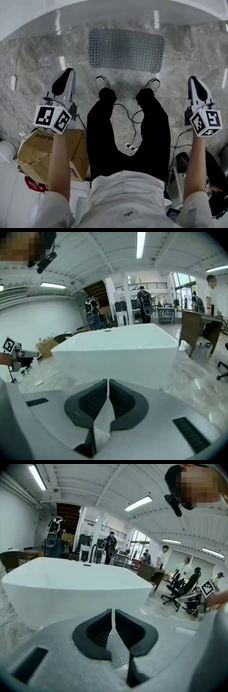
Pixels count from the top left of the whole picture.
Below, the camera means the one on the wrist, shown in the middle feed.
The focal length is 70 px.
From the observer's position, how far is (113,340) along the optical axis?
100.4cm

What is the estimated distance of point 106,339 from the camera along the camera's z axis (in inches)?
40.34

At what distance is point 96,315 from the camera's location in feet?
8.181

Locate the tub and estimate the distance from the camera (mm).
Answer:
[115, 352], 463 mm

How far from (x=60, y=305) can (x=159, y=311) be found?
5.018 metres

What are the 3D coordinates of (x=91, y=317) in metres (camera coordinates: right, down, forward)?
(-0.860, -1.106, 2.384)

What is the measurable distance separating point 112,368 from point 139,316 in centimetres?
333.6

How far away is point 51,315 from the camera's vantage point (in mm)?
2310

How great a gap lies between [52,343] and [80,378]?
88.64 inches

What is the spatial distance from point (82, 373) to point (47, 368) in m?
1.576

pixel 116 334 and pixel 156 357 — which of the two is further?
pixel 116 334

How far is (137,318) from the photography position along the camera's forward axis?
3.187m

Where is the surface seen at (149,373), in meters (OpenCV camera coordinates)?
(0.286, 0.217, 0.487)

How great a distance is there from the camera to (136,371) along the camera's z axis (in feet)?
1.655

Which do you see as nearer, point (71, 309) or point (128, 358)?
point (128, 358)

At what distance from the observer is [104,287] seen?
9.770ft

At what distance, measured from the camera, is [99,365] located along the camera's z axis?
0.578m

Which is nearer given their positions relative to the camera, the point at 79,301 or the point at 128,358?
the point at 128,358
